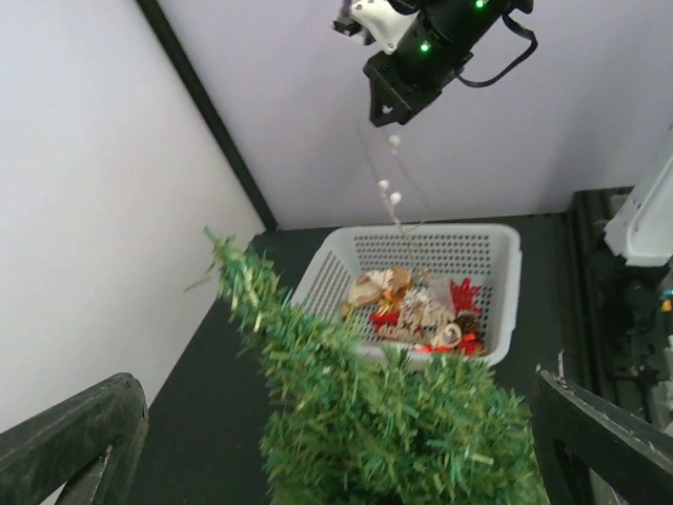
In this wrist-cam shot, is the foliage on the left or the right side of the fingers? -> It's right for the foliage.
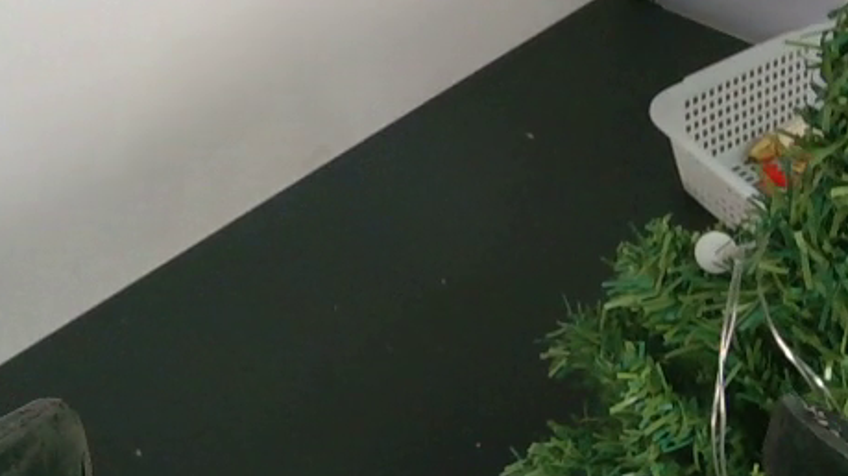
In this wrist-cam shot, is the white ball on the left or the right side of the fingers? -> It's right for the white ball.
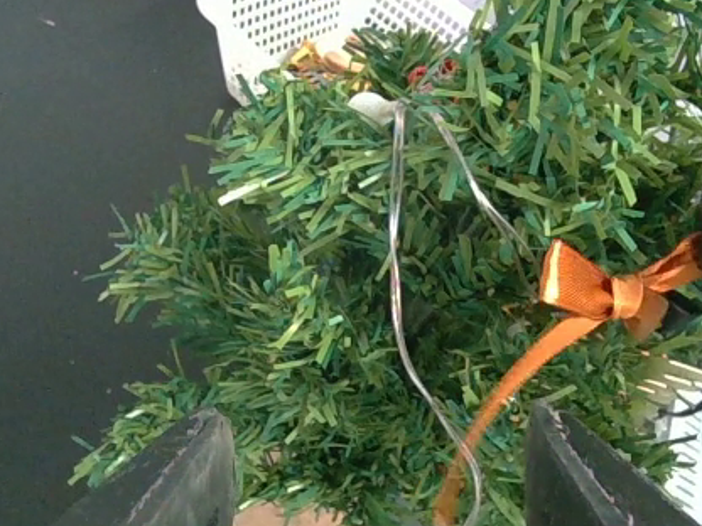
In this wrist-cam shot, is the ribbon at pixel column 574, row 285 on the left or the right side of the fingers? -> It's right for the ribbon at pixel column 574, row 285.
